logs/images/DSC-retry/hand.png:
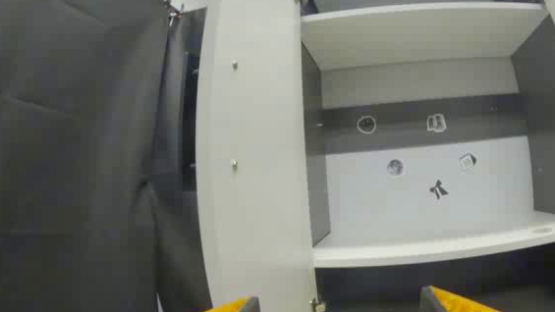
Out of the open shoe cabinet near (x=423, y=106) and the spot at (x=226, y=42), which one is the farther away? the open shoe cabinet near (x=423, y=106)
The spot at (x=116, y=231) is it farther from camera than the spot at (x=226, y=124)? yes
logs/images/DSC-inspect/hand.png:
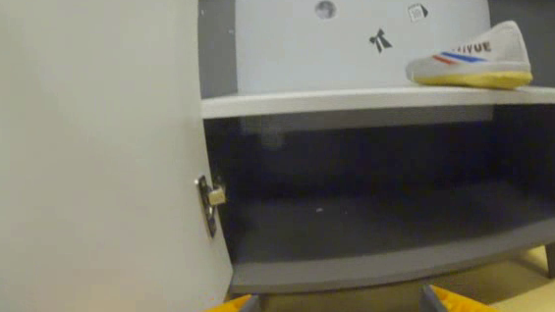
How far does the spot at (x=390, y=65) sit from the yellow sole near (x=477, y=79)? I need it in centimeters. roughly 26.1 cm
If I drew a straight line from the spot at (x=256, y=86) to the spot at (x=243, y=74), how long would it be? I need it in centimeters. roughly 3.0 cm
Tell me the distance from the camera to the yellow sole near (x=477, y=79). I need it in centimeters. roughly 23.8 cm
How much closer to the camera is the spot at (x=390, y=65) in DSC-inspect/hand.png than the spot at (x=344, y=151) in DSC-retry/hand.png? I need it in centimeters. 19.1 cm
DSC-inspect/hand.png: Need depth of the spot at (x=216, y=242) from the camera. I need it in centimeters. roughly 29.7 cm
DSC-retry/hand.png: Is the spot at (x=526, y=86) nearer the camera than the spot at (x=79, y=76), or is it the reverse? the spot at (x=526, y=86)
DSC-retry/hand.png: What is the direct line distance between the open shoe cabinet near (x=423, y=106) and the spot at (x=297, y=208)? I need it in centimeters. roughly 42.1 cm
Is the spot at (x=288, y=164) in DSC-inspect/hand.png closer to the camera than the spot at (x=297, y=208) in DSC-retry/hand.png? no
